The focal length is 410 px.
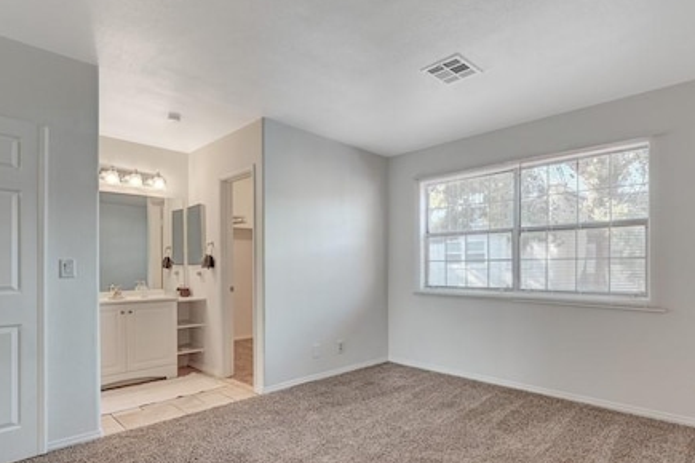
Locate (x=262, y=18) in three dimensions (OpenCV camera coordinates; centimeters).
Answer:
(-44, -116, 243)

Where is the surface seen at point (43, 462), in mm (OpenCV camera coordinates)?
(-1792, 1398, 2547)

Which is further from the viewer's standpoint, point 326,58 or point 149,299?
point 149,299

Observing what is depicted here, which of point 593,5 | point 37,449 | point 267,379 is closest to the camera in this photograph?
point 593,5

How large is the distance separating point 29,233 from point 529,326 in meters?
3.84

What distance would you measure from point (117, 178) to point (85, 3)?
2626mm

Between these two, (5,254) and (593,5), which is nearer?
(593,5)

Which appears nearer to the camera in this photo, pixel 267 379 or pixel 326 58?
pixel 326 58

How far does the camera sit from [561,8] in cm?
215

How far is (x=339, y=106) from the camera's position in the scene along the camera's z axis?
11.9 feet

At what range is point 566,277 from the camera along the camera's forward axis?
3.40 metres

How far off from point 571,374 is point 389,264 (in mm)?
2410

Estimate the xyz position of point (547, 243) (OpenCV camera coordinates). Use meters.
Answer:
(1.86, 0.12, 3.56)

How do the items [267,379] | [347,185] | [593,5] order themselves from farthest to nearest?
[347,185] → [267,379] → [593,5]

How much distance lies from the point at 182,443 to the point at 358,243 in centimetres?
266

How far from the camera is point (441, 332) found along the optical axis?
4325 mm

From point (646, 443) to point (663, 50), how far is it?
2.55m

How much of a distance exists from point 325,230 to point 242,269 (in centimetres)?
297

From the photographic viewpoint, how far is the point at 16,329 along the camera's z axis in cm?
266

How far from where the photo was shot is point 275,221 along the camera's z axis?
3978 mm

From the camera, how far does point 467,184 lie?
434 centimetres

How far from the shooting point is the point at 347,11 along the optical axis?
2.31m

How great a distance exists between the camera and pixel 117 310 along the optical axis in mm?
4201
